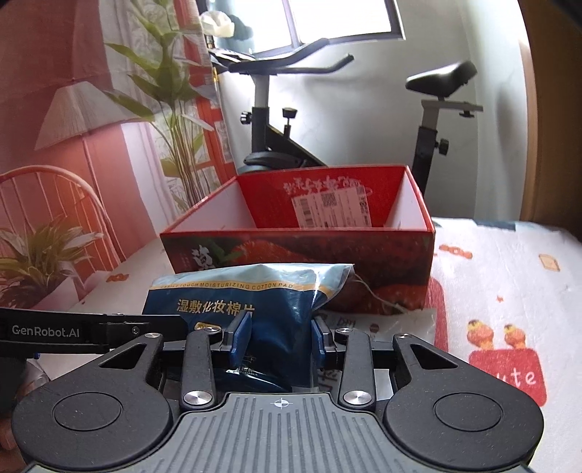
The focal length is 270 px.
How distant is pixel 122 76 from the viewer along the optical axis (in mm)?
461

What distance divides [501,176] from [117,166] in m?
1.042

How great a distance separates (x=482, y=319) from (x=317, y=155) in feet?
3.465

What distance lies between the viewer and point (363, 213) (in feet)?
1.433

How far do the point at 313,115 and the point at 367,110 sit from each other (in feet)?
0.801

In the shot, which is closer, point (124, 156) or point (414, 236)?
point (414, 236)

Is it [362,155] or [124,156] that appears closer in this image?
[124,156]

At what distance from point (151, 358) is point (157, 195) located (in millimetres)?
654

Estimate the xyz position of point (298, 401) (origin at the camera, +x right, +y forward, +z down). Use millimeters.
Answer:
(5, 62, 37)

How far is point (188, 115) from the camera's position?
2.236 ft

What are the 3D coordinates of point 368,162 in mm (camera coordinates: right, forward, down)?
(377, 1072, -394)

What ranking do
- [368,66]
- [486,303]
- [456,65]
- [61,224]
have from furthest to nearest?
[368,66], [456,65], [61,224], [486,303]

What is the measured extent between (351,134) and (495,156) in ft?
1.987

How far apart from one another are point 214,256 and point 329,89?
100.9 centimetres

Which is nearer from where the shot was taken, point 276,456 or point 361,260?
point 276,456

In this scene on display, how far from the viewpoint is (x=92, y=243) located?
48.3 cm

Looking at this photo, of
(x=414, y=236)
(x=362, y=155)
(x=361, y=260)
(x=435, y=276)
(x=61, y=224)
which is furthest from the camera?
(x=362, y=155)

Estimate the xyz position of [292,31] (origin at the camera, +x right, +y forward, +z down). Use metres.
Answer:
(0.058, 0.975, -1.069)

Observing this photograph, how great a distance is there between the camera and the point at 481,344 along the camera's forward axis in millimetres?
222

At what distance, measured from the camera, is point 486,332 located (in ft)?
0.759

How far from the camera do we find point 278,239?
0.841 ft

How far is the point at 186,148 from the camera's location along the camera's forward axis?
70.0 cm

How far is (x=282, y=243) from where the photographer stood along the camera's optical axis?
25.7 centimetres
